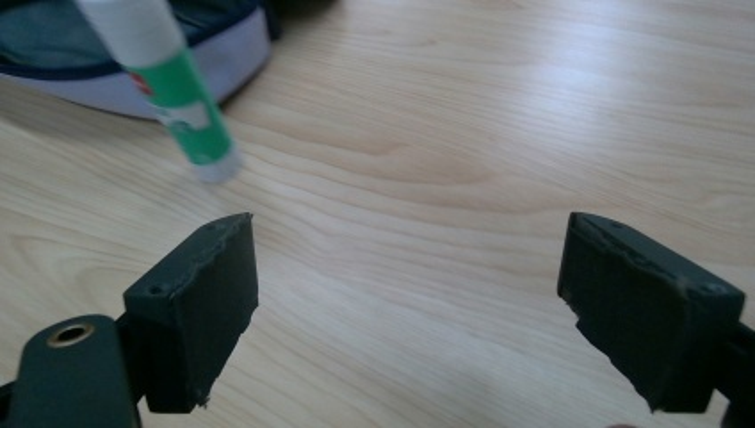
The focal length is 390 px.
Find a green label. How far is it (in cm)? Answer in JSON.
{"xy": [168, 82], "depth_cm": 15.5}
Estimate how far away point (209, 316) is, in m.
0.069
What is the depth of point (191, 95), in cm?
16.3
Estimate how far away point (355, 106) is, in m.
0.231
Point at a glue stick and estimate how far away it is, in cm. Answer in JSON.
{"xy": [134, 25], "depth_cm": 13.8}
